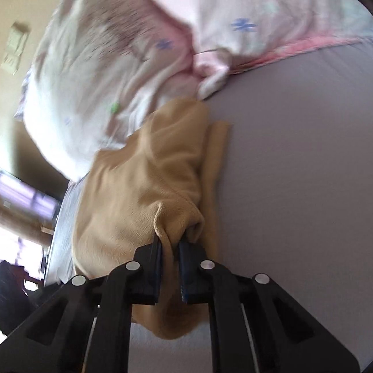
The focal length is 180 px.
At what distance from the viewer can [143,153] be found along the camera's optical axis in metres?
0.165

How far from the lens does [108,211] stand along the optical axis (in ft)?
0.553

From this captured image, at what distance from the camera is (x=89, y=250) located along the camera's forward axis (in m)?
0.168

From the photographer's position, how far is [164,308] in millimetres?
99

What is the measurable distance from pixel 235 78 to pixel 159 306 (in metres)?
0.285

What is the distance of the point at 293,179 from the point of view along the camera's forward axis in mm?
119

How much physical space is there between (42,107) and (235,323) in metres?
0.439

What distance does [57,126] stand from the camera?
0.286 meters

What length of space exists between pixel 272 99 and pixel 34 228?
11.871ft

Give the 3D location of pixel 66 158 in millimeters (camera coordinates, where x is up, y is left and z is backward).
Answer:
(72, 298, -362)

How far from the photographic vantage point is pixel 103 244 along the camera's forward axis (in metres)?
0.157

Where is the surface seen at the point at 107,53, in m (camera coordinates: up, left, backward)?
(0.201, 0.113, -0.190)

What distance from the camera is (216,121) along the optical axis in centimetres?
19.1

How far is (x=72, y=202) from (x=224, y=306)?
55.8cm

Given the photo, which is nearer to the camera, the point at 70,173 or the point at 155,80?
the point at 155,80

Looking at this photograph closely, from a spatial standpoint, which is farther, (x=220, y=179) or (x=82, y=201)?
(x=82, y=201)

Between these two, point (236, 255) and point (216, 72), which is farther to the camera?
point (216, 72)
